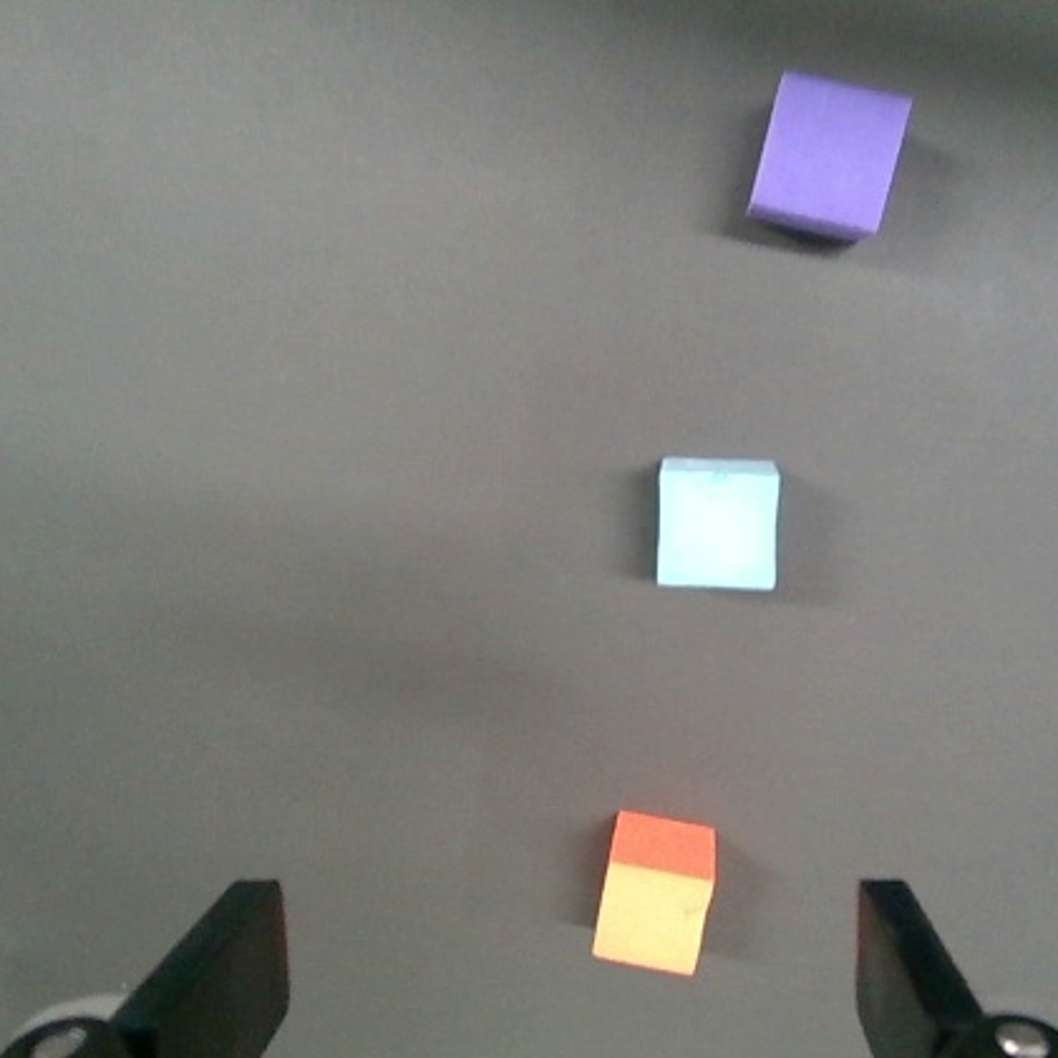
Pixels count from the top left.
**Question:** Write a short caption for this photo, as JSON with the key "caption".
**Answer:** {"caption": "Three colored blocks on a gray surface below a robot gripper"}

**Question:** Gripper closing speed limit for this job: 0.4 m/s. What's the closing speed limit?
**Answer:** 0.4 m/s

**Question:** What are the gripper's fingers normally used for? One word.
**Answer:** Grasping

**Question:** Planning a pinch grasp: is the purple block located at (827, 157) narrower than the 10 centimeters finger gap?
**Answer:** Yes

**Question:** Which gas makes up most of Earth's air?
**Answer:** Nitrogen

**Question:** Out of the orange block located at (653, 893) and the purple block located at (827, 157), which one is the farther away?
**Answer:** The orange block

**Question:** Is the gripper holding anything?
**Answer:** No, it's empty.

